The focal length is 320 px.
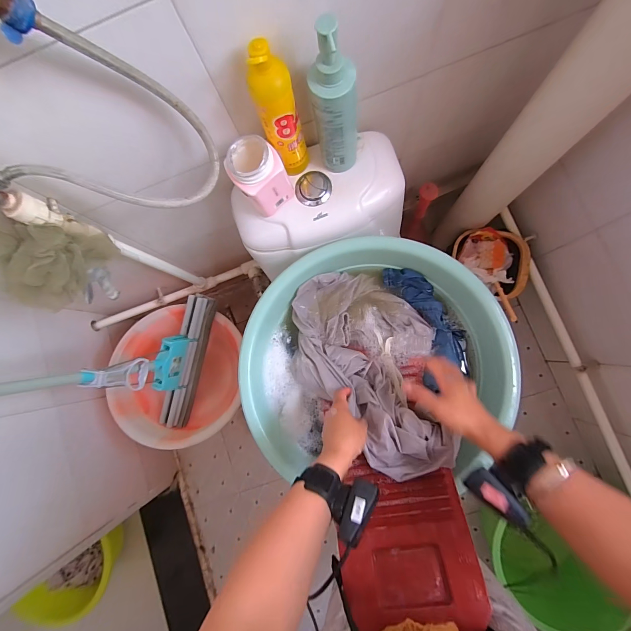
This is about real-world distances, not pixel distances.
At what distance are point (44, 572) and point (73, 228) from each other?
0.733 m

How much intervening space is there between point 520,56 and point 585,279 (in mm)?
522

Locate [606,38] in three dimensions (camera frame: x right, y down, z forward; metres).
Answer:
(0.374, -0.357, 0.409)

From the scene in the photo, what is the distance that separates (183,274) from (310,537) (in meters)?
0.765

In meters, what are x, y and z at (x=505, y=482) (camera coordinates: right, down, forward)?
(0.222, 0.195, 0.371)

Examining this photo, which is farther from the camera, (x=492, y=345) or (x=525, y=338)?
(x=525, y=338)

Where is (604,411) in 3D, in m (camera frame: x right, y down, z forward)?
(0.769, 0.256, 0.849)

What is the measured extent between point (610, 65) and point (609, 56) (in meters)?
0.012

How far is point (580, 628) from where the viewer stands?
2.475 ft

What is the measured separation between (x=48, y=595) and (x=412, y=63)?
1.757 m

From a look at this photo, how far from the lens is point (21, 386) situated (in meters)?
0.754

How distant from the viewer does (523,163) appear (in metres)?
0.635

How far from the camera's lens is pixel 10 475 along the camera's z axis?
27.12 inches

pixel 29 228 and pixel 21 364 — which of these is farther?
pixel 21 364

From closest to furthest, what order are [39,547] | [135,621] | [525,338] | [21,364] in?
[39,547]
[21,364]
[525,338]
[135,621]

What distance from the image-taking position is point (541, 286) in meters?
0.901

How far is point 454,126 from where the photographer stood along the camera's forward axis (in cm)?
72.2

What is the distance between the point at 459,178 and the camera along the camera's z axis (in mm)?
895

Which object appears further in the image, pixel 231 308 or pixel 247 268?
pixel 231 308

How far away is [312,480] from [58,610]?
1.324 meters

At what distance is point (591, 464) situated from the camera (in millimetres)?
998

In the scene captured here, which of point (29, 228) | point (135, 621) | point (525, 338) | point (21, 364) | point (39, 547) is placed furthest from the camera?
point (135, 621)

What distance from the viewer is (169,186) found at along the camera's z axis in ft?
1.957
